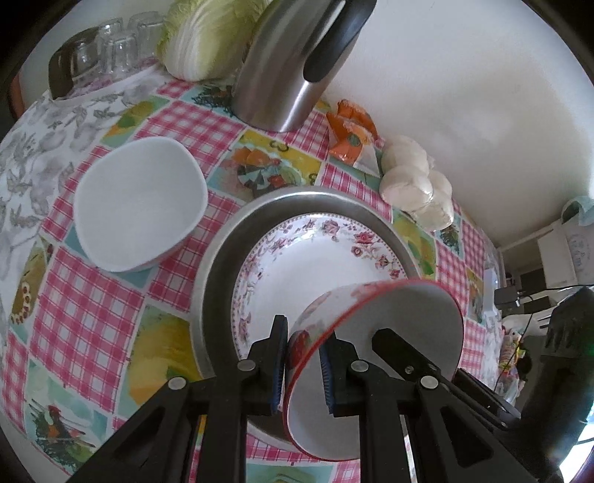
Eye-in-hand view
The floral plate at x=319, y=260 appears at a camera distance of 8.3 inches.
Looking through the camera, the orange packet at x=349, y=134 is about 11.1 inches away.
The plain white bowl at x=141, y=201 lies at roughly 7.2 inches from the camera.
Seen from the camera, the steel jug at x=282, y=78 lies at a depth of 8.1 inches.
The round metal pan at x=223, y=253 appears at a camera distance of 5.9 inches.
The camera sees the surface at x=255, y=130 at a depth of 10.7 inches.
